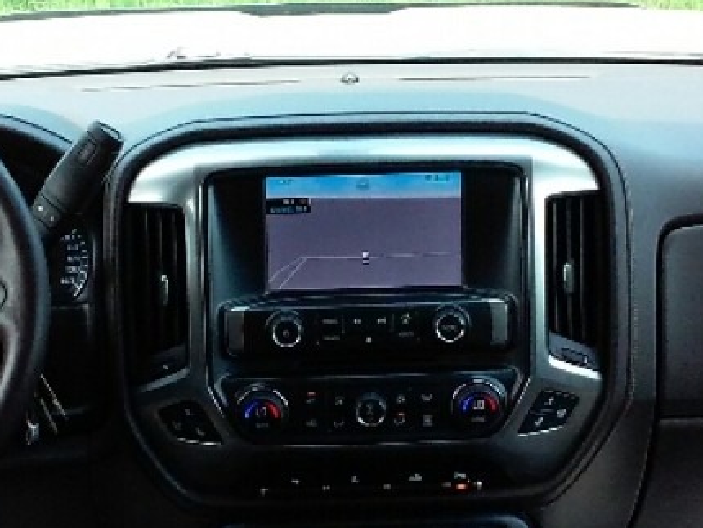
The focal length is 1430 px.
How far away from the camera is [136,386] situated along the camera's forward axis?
8.34ft

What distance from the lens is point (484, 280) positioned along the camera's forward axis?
98.4 inches

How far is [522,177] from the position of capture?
8.04 ft

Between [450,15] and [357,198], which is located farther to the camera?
[450,15]

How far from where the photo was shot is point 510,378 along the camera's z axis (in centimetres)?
252

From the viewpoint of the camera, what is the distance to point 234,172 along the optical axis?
8.01ft

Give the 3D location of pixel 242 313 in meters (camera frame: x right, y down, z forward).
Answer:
(-0.19, 0.08, 2.45)

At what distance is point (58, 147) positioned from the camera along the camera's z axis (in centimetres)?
242

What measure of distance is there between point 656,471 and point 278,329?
2.60ft

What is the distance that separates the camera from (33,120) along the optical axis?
8.06 feet

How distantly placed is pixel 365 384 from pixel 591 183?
20.6 inches

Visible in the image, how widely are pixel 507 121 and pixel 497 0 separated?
0.50 meters

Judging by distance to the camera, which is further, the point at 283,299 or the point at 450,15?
the point at 450,15

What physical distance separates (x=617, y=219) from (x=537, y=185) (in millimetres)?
161

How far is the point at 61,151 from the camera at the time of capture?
7.94 feet

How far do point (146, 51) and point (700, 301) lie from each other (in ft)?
3.83

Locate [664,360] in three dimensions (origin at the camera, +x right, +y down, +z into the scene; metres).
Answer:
(0.56, 0.17, 2.57)

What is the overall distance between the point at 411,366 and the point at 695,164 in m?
0.62

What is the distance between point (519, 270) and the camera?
2.48m

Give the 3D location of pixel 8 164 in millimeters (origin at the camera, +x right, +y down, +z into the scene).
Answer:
(-591, -172, 2471)
